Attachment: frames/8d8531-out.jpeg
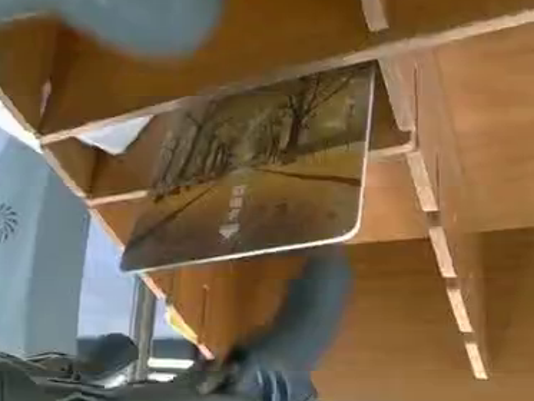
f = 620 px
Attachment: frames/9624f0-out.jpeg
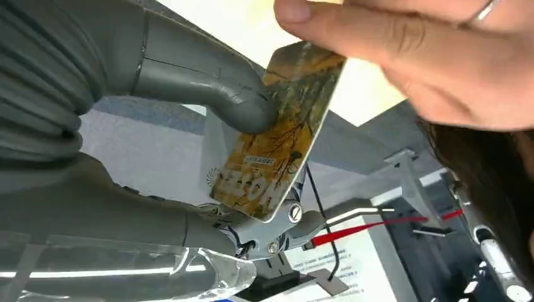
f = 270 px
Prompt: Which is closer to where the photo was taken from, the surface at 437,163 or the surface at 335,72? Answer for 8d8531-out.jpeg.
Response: the surface at 335,72

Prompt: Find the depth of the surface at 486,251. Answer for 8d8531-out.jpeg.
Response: 22.3 cm

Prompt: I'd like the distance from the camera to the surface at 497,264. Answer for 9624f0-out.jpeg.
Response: 138.5 cm

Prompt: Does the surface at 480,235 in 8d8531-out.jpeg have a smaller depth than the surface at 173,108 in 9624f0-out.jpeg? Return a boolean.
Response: true

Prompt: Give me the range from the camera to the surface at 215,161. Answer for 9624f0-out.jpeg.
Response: 129.0 cm

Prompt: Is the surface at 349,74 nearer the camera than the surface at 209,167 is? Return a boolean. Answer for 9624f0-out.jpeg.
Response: true

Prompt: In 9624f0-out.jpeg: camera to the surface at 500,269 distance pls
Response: 137.5 cm

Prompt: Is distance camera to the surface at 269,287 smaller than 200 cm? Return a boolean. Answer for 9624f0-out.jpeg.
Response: true

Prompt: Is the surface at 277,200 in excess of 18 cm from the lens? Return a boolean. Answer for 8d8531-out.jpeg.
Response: false

